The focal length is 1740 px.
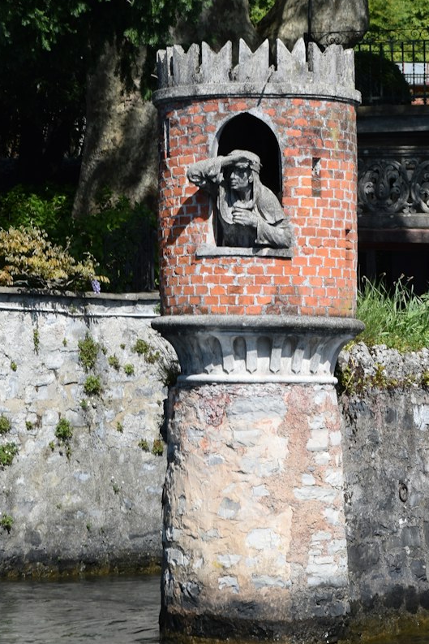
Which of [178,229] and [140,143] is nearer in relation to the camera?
[178,229]

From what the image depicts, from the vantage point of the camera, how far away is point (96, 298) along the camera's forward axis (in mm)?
20724

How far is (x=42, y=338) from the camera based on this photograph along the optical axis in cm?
2033

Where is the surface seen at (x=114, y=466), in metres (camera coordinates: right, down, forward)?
(-1.18, 1.71, 20.72)

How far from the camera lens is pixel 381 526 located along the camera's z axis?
49.8 ft

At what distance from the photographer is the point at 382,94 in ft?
85.8

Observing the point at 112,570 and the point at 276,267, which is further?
the point at 112,570

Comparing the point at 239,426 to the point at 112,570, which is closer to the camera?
the point at 239,426

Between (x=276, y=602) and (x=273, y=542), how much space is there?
472mm

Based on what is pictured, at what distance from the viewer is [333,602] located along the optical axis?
14.0 metres

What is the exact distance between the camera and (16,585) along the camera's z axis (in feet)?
62.9

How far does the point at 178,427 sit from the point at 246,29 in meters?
11.2

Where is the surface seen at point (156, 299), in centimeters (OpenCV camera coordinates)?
(-70, -27, 2098)

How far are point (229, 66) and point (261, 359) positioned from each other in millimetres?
2410

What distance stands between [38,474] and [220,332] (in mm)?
6897

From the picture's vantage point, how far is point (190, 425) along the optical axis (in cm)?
1406

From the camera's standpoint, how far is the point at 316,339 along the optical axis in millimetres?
14032

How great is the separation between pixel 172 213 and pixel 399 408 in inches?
112

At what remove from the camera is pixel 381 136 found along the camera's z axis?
25.0 m

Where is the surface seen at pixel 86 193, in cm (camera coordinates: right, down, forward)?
(-175, -175, 2378)

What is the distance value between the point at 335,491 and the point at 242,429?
96 centimetres
